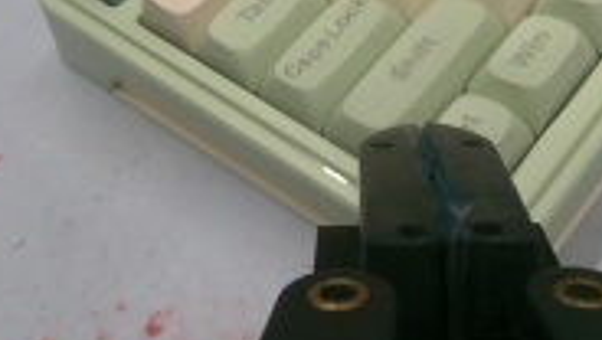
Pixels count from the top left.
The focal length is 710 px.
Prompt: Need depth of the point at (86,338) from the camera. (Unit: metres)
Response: Estimated at 0.166 m.

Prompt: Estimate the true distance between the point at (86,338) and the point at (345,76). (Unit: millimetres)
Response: My estimate is 84 mm.

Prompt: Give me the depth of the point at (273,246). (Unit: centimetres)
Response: Depth: 16.5 cm.

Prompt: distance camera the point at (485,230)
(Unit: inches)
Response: Looks like 3.4 in.

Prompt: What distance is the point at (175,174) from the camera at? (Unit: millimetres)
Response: Estimated at 185 mm.

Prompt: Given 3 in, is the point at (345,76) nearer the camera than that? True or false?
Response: False.

